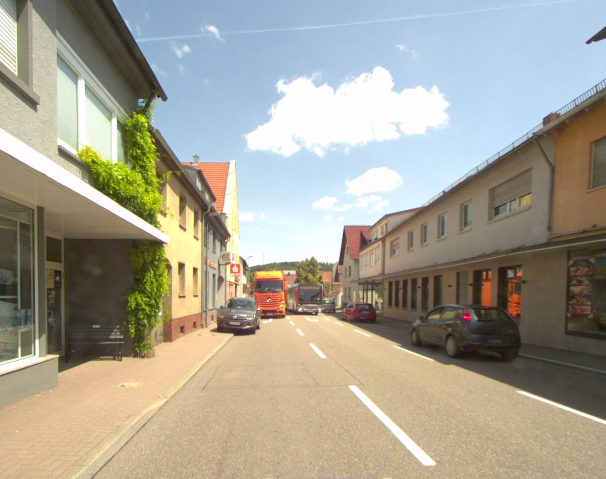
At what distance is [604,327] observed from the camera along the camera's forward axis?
33.2ft

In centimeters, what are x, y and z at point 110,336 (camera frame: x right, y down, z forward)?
(-474, 234, 790)

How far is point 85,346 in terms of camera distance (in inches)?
313

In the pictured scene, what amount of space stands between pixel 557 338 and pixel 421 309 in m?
11.1

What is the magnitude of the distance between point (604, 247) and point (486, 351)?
3527mm

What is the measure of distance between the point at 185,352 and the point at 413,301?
17456mm

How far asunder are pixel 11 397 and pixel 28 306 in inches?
54.3

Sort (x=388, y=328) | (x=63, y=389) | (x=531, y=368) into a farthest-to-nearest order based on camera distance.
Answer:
(x=388, y=328), (x=531, y=368), (x=63, y=389)

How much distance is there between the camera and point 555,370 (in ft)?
29.3

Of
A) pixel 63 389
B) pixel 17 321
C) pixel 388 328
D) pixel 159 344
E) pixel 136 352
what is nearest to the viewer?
pixel 17 321

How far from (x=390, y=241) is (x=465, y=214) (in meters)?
12.4

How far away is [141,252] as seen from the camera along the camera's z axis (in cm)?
848

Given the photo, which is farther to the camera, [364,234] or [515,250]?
[364,234]

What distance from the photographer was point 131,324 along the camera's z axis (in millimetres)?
8095

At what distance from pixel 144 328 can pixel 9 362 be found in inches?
146

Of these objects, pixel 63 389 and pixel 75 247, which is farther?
pixel 75 247

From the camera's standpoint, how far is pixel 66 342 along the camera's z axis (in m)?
7.36

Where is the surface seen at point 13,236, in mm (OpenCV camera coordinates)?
(-4241, -63, 4836)

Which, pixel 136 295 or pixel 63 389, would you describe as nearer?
pixel 63 389

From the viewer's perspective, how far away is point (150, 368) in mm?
7606

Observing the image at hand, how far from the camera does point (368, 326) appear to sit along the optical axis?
2213 centimetres

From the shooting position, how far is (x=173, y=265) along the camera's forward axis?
12.0 metres

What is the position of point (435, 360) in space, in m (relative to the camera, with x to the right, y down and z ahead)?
(3.68, 3.40, 9.78)
